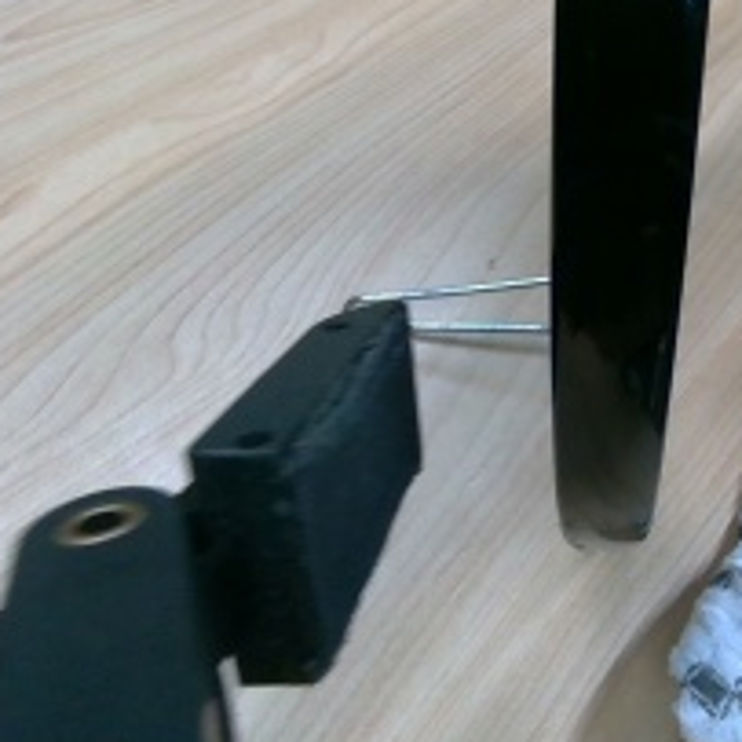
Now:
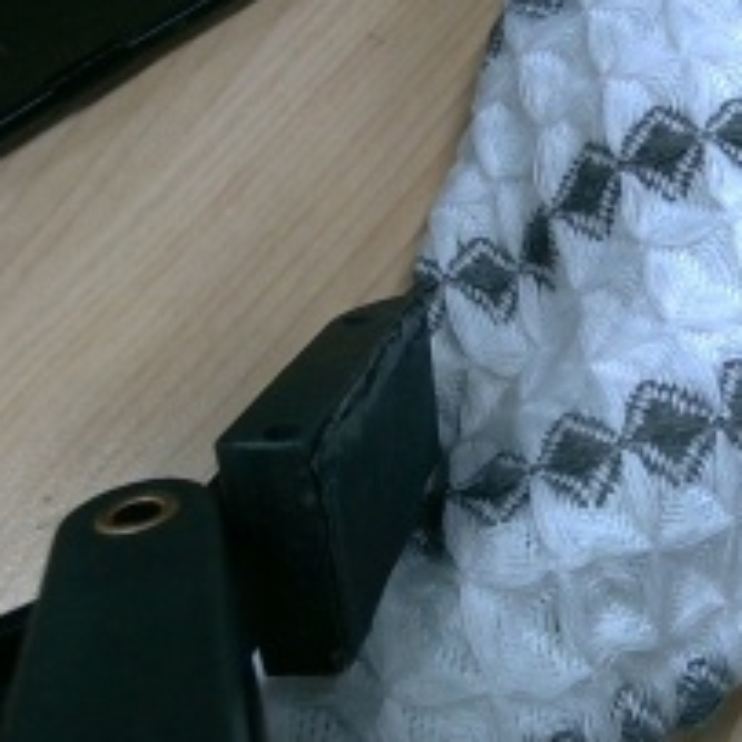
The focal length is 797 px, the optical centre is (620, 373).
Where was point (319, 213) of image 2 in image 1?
[683, 469]
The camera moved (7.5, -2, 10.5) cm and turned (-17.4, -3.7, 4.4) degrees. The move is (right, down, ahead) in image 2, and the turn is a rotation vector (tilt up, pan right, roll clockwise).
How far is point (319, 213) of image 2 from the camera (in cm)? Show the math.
In image 1: (683, 469)
Lens distortion: small
Corrected for the turn = (683, 469) rotated by (17.4, 3.7, -4.4) degrees = (734, 217)
Parallax in x = 734 - 319 = 415 px
Pixels from centre = 734 - 620 = 114 px
Depth = (focal length × move right - pixels from centre × move ahead) / parallax = (797 × 7.5 - 114 × 10.5) / 415 = (5977.5 - 1197) / 415 = 4780.5 / 415 = 11.5 cm
